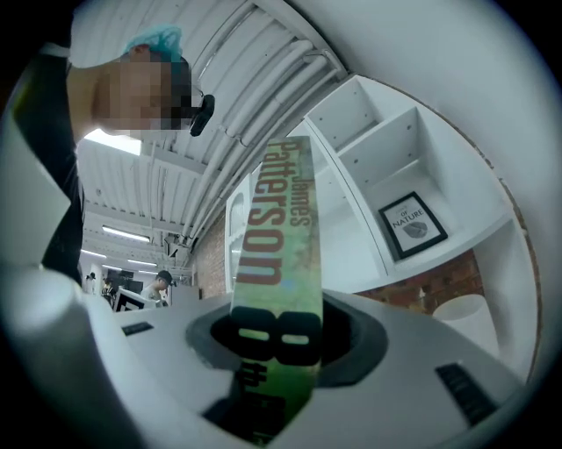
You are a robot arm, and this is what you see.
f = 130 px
How far is the spot at pixel (388, 143) from me, looking through this camera?
1) 3.9 cm
2) 27.7 cm
3) 7.4 cm
4) 14.4 cm
2
Which is at a greater distance from the camera, the spot at pixel (241, 296) or the spot at pixel (287, 212)?
1) the spot at pixel (287, 212)
2) the spot at pixel (241, 296)
1
Tell me the distance from the camera to the spot at pixel (305, 305).
1) 3.0 cm
2) 6.4 cm
2
Along the optical axis, what's the offset from the spot at pixel (261, 248) to the spot at pixel (389, 301)?
1) 14.8 cm
2) 30.2 cm
3) 61.9 cm
4) 7.2 cm
2
The spot at pixel (389, 301) and the spot at pixel (388, 143): distance?
1) 53.6 cm
2) 27.8 cm
3) 14.5 cm
1
Could you estimate how far the spot at pixel (192, 237) is from the camera?
1) 234.5 cm
2) 93.5 cm
3) 59.0 cm
4) 148.1 cm
1
